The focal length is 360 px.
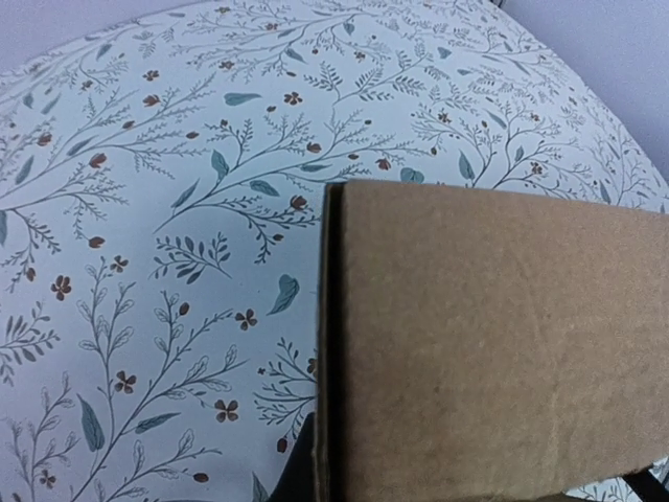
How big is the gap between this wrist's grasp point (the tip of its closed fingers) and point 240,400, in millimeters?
107

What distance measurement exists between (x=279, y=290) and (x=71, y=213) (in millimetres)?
165

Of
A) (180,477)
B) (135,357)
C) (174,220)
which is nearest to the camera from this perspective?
(180,477)

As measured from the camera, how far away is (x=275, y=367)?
19.3 cm

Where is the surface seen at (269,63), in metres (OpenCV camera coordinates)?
(-0.060, -0.176, 0.311)

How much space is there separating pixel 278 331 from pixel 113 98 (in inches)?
10.12

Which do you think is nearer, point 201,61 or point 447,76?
point 201,61

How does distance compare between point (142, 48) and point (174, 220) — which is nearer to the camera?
point (174, 220)

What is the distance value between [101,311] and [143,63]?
250 mm

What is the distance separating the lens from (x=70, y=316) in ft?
0.594

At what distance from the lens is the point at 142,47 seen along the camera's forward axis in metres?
0.304

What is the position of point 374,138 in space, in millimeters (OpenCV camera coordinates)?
(36, -88, 284)

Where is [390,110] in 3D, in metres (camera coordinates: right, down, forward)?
(0.053, -0.123, 0.305)

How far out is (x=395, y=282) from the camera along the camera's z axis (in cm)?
5.4

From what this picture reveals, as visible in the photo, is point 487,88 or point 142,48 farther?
point 487,88

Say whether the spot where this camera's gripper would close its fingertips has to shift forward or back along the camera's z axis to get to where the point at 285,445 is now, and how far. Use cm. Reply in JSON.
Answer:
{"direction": "forward", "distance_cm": 8.1}

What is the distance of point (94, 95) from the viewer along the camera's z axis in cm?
26.5

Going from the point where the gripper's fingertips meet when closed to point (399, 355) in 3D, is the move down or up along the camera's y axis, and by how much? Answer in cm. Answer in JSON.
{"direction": "up", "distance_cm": 3.8}

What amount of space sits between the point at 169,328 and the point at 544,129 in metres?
0.413

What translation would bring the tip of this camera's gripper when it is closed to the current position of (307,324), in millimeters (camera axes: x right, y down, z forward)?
(-14, -6, 114)

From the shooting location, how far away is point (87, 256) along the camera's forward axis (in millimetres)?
201

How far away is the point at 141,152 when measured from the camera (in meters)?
0.243

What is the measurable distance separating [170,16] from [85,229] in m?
0.295

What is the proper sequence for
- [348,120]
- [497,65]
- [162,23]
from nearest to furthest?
[348,120] → [162,23] → [497,65]

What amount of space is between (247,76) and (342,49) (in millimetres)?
112

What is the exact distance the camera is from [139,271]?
0.203 m

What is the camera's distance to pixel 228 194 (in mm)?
239
